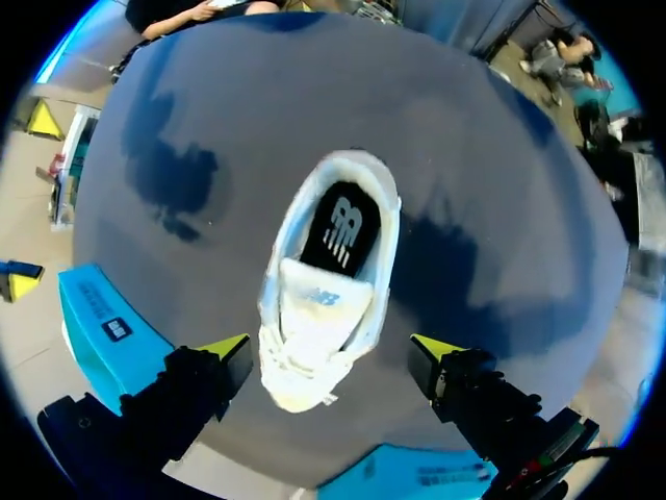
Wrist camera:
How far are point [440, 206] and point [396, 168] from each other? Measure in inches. 2.6 inches
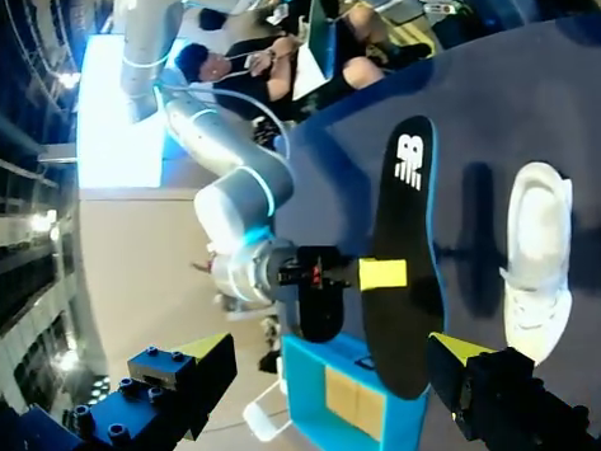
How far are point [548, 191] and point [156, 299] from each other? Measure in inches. 98.8 inches
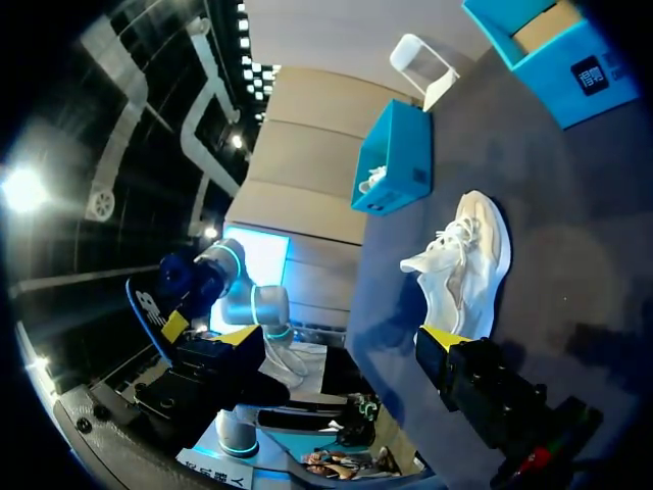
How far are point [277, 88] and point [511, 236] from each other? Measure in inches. 116.8 inches
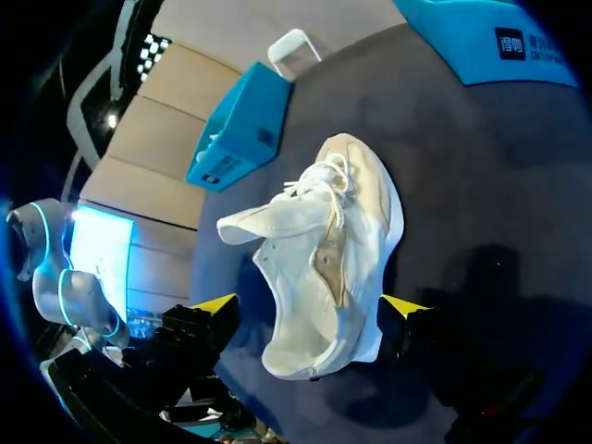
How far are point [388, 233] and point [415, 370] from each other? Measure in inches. 6.4 inches
